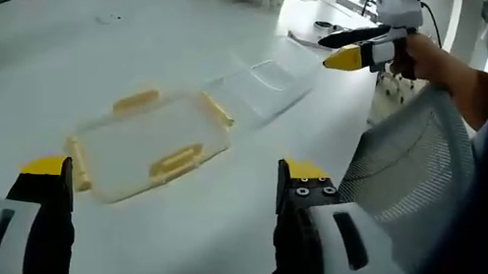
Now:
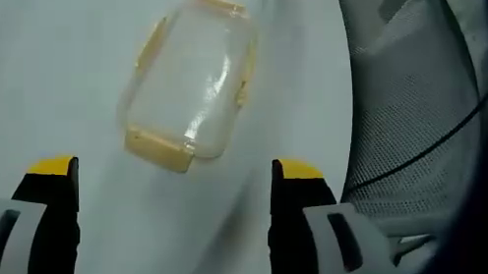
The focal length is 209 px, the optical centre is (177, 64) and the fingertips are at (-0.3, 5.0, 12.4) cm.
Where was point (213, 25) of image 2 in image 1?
[195, 120]
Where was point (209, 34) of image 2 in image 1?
[184, 124]
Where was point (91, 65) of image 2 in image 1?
[94, 93]
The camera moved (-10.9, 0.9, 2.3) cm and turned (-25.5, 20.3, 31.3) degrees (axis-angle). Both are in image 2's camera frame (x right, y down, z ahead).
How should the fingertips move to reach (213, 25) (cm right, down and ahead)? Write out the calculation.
Same point in image 1: (195, 120)
Lens distortion: small
Without the rotation = (195, 120) rotated by (25.5, -20.3, -31.3) degrees = (124, 32)
Disparity in x = 124 − 213 = -89 px
Pixels from centre = 124 − 177 = -53 px
Depth = (focal length × move right − pixels from centre × move ahead) / disparity = (209 × (-10.9) − (-53) × 2.3) / (-89) = (-2278.1 − (-121.9)) / (-89) = -2156.2 / (-89) = 24.2 cm
Right of the camera ≈ 4.3 cm
Down from the camera ≈ -4.7 cm
From the fingertips = (right, down, depth) − fingertips = (4.3, -4.7, 24.2) − (-0.3, 5.0, 12.4) = (4.6, -9.7, 11.8) cm
Would the fingertips close on that exact spot? no
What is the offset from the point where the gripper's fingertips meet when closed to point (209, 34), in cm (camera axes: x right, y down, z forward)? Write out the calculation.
Same point in image 1: (184, 124)
Lens distortion: small
Without the rotation = (184, 124) rotated by (25.5, -20.3, -31.3) degrees = (117, 41)
Disparity in x = 117 − 209 = -92 px
Pixels from centre = 117 − 177 = -60 px
Depth = (focal length × move right − pixels from centre × move ahead) / disparity = (209 × (-10.9) − (-60) × 2.3) / (-92) = (-2278.1 − (-138)) / (-92) = -2140.1 / (-92) = 23.3 cm
Right of the camera = (x − centre x) × depth / focal length = (209 − 177) × 23.3 / 209 = 3.6 cm
Down from the camera = (y − centre y) × depth / focal length = (34 − 64) × 23.3 / 209 = -3.3 cm
From the fingertips = (right, down, depth) − fingertips = (3.6, -3.3, 23.3) − (-0.3, 5.0, 12.4) = (3.9, -8.3, 10.9) cm
Would the fingertips close on that exact spot? no
